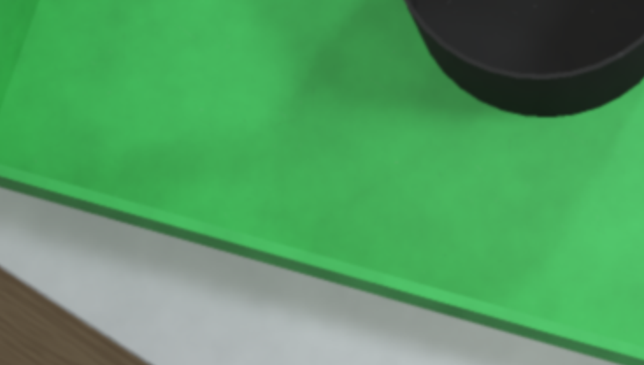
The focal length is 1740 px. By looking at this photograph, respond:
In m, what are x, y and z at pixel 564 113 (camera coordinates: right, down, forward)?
(0.166, -0.048, 1.190)

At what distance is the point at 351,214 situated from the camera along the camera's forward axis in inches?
47.64

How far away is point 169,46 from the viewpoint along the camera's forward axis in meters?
1.257

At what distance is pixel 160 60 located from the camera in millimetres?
1256

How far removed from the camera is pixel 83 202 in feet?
3.892

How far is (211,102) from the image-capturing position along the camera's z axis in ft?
4.078

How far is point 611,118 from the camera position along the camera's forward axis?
47.01 inches

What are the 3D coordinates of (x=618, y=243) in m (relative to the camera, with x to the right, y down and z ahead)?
(0.202, 0.041, 1.176)

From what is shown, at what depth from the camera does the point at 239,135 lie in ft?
4.051

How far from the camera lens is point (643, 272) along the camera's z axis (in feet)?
3.835

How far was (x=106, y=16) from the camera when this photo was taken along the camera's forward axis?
1.269 meters
